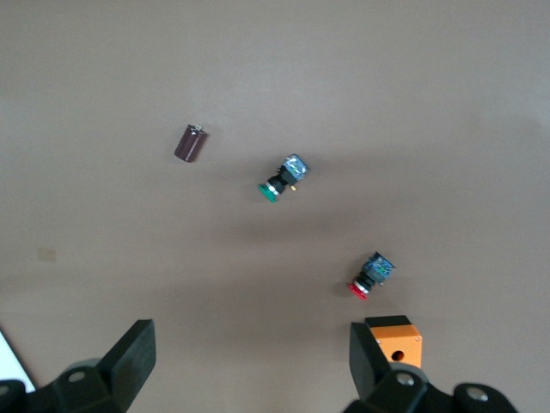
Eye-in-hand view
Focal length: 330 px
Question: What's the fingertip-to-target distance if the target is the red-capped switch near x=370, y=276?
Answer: Something like 0.421 m.

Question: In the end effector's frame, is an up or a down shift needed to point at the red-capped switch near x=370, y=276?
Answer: Go down.

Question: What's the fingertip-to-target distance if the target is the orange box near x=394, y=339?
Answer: Something like 0.449 m.

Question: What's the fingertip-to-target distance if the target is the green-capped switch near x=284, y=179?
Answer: Something like 0.360 m.

